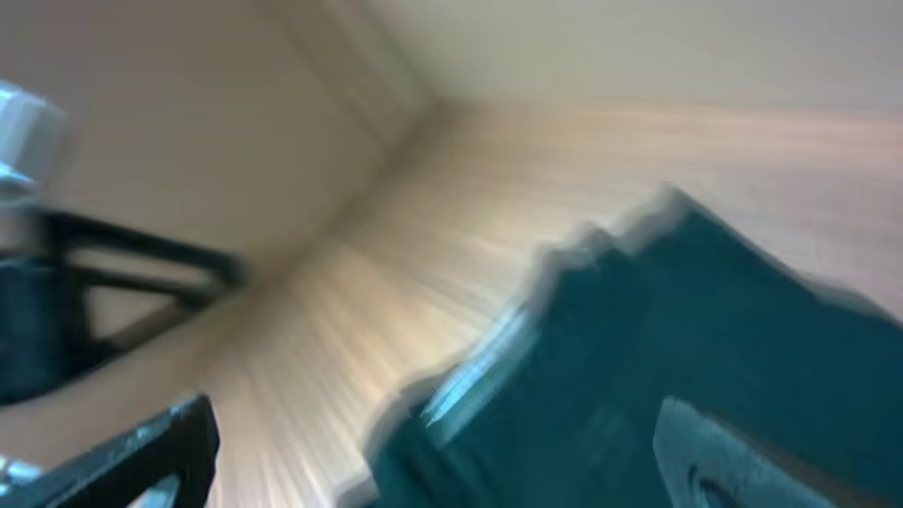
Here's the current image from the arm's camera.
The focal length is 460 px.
what's the side-to-side gap from the fingers to the dark fabric at column 682, row 319
Measure in mm. Use signs: + is right.
Answer:
150
How far in the gripper's pointing direction does the dark fabric at column 682, row 319 lie beyond the fingertips in mm?
Answer:
178
